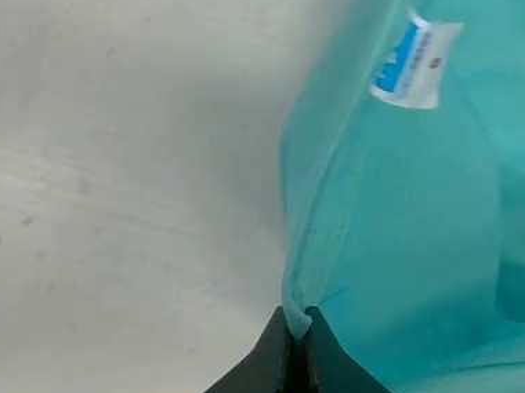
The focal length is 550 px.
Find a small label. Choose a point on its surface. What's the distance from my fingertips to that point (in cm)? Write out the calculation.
Where the fingertips would meet: pixel (300, 308), depth ≈ 14.9 cm
Small label: pixel (409, 79), depth ≈ 22.6 cm
Ahead = object depth - fingertip depth = 22.6 - 14.9 = 7.7 cm
Right of the fingertips ≈ 4.5 cm
Down from the fingertips ≈ -8.6 cm
Distance = √(ahead² + right² + down²) = √(7.7² + 4.5² + (-8.6)²) = 12.4 cm
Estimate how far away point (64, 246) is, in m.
0.24
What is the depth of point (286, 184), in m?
0.24
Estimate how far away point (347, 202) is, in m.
0.23
